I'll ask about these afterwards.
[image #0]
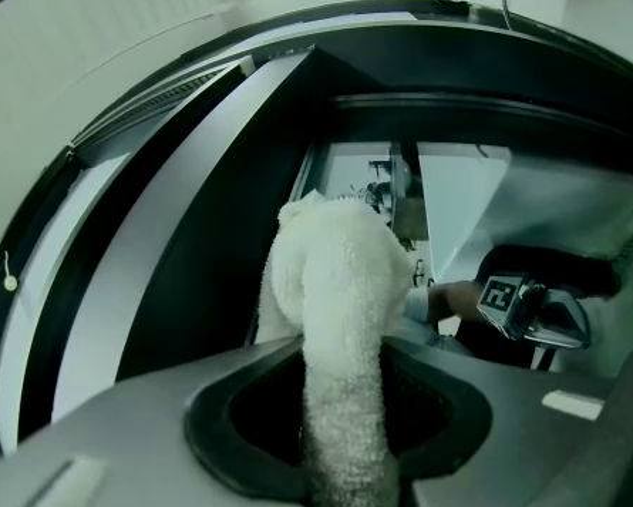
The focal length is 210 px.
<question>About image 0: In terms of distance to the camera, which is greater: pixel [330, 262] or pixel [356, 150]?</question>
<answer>pixel [356, 150]</answer>
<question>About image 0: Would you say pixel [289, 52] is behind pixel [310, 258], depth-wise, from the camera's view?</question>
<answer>Yes.</answer>
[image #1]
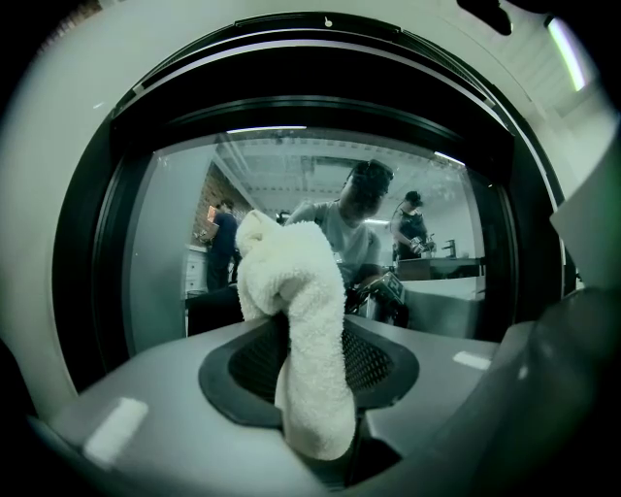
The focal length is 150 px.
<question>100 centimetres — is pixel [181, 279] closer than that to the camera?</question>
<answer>Yes.</answer>
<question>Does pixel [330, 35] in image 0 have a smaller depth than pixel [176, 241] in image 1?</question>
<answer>Yes.</answer>
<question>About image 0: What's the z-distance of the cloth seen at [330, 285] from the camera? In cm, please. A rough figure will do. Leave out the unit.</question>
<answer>7</answer>
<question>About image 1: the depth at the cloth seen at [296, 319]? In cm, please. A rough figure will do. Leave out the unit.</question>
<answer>7</answer>
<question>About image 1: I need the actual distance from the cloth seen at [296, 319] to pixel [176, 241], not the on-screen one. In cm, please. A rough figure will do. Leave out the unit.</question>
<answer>61</answer>
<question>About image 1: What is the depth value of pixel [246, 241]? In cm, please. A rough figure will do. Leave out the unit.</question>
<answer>9</answer>
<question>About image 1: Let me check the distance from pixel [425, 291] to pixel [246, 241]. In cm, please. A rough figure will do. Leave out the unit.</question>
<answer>62</answer>
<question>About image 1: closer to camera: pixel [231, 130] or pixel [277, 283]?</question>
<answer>pixel [277, 283]</answer>
